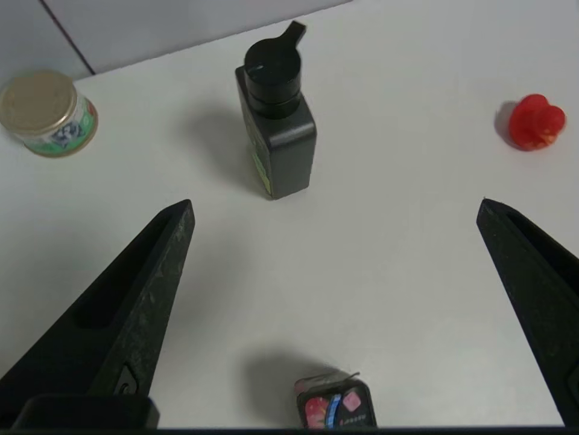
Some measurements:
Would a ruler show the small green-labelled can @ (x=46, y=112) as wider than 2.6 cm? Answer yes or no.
Yes

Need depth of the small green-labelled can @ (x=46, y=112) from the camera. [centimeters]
31.6 cm

